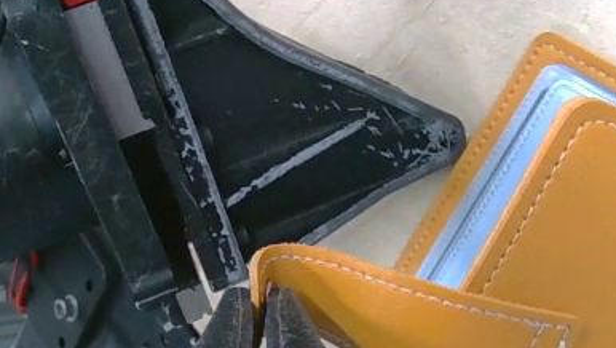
How far is the surface at (x=608, y=74) to the surface at (x=139, y=72)?
About 12.1 centimetres.
Please tell me whether the surface at (x=466, y=42) or the surface at (x=139, y=72) is farther from the camera.
The surface at (x=466, y=42).
What distance separates the surface at (x=35, y=139) from the camera?
About 14.9 centimetres.
Less than 32 centimetres between the lens and the surface at (x=608, y=74)? (Y/N)
Y.
What distance separates the surface at (x=313, y=15) from the camera?
About 25.6 centimetres.
is the surface at (x=142, y=11) behind the surface at (x=334, y=248) depth-wise
(Y/N)
N.
